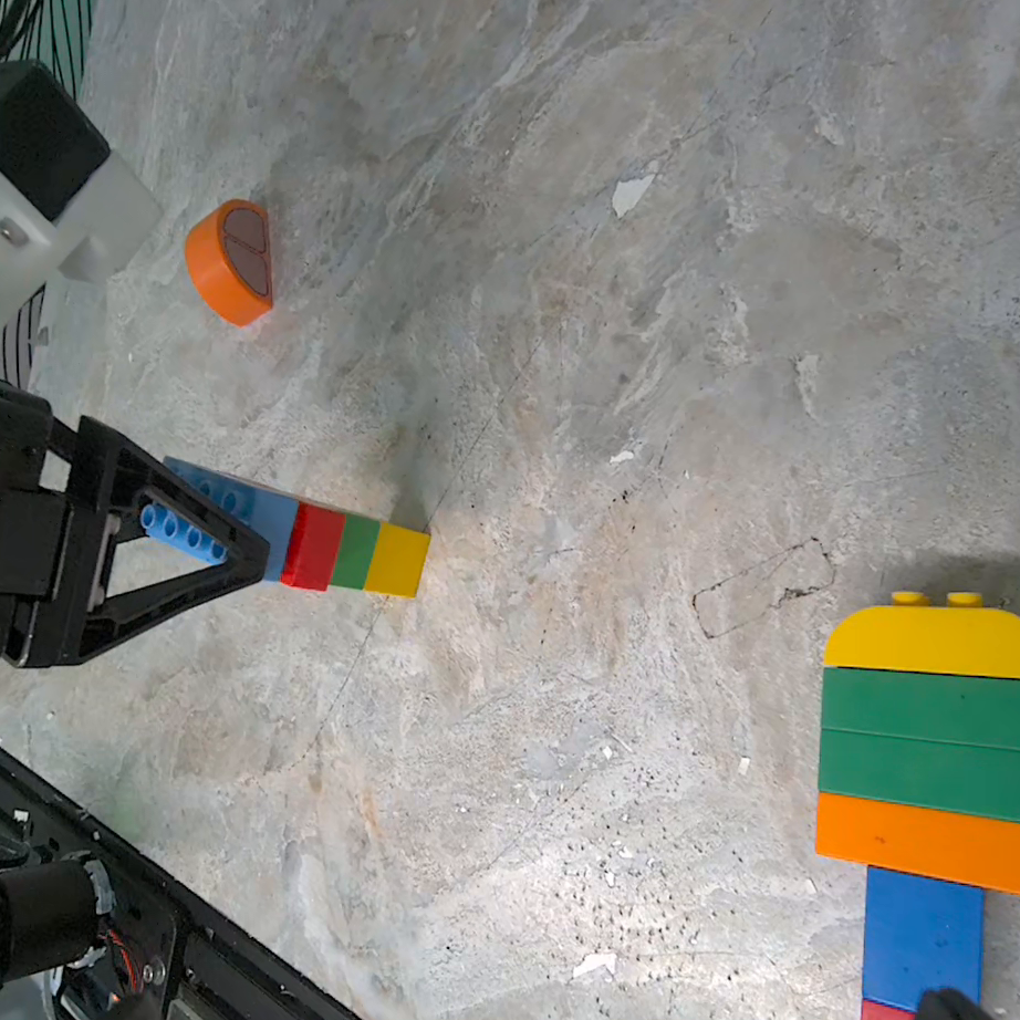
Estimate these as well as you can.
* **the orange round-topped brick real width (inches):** 1.9
